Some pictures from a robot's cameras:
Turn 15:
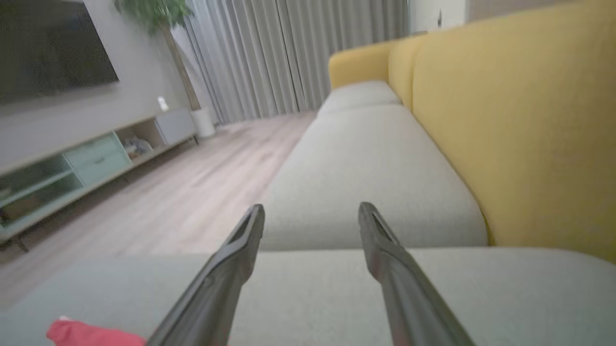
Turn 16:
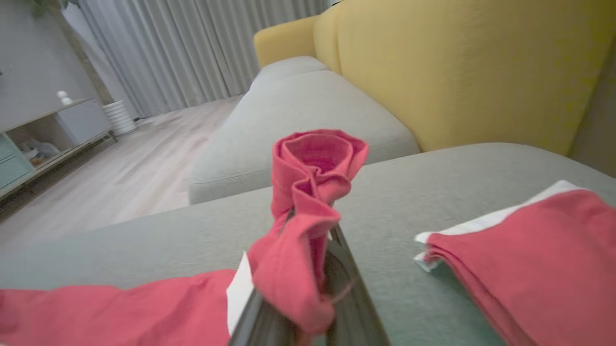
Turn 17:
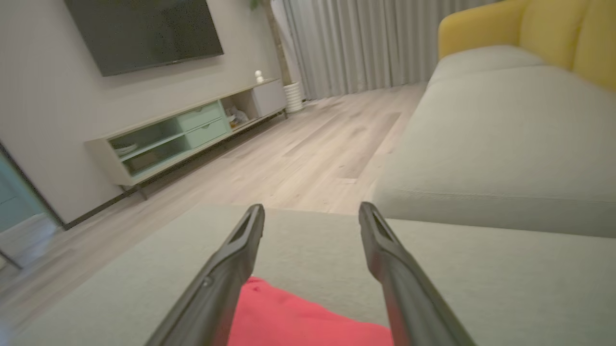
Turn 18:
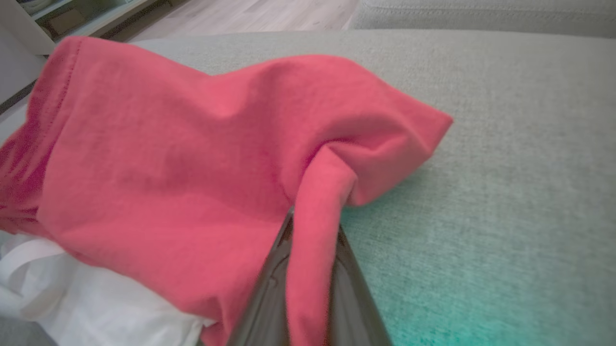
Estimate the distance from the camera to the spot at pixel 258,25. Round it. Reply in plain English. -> 1.3 meters, roughly.
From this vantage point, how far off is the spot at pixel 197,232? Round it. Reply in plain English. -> Roughly 0.1 meters from the viewpoint.
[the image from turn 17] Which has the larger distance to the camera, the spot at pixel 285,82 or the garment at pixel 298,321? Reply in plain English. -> Looks like the spot at pixel 285,82.
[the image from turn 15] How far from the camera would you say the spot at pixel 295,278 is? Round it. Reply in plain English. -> Looks like 0.4 meters.
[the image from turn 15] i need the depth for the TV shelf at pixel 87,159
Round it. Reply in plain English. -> About 1.8 meters from the camera.
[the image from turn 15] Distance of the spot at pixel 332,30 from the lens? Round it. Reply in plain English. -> Its depth is about 3.0 meters.
